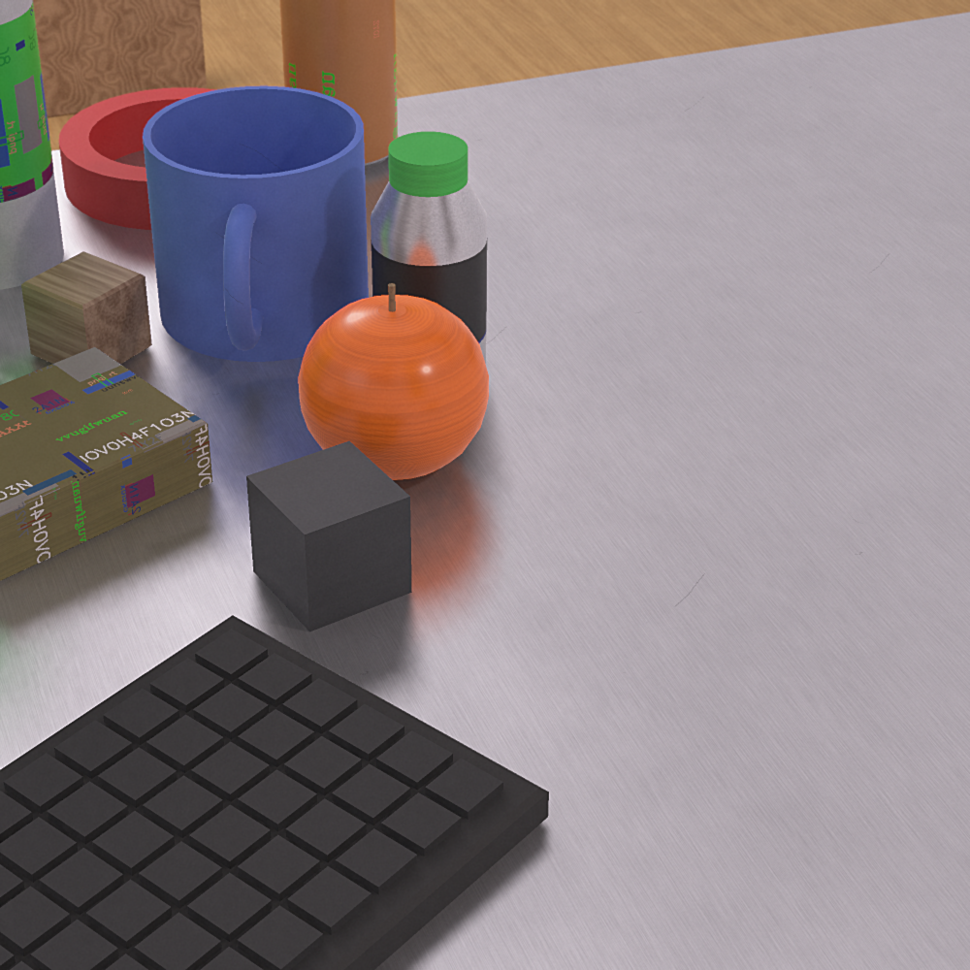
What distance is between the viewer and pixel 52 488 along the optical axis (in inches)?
26.94

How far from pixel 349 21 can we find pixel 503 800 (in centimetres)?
44.9

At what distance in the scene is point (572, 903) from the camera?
0.564 m

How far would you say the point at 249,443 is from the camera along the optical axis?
757 millimetres

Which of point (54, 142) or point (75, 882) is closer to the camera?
point (75, 882)

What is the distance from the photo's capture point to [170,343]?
0.818 meters

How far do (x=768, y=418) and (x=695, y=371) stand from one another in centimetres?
4.3

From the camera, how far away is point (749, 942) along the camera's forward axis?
0.553 m

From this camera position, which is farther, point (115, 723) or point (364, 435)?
point (364, 435)

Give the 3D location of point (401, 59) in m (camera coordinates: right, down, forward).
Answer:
(-0.146, -0.739, 3.491)

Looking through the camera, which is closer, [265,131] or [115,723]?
[115,723]

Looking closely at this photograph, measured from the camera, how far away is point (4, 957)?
0.524m

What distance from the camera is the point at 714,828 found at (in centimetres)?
58.9

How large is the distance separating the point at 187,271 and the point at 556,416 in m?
0.157

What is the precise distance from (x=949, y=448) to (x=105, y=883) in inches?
14.57

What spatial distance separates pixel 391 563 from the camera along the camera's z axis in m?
0.670

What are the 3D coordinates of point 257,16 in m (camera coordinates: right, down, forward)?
(-0.414, -0.853, 3.654)
